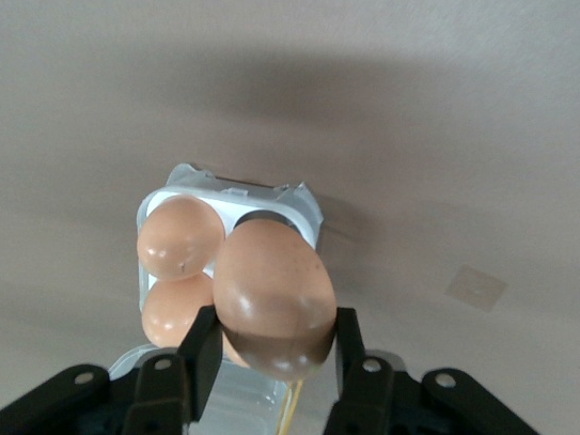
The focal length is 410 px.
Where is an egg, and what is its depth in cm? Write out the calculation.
Pixel: (181, 237)
Edge pixels: (147, 270), (211, 207)
Size in the image = √((211 − 147)² + (270 − 207)²) = 90 px
Actual size ≈ 4.5 cm
Depth = focal length × actual size ÷ size in the image = 410 × 4.5 ÷ 90 = 20.5 cm
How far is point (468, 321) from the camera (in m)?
0.257
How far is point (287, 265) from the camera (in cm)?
15.1
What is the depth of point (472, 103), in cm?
21.6
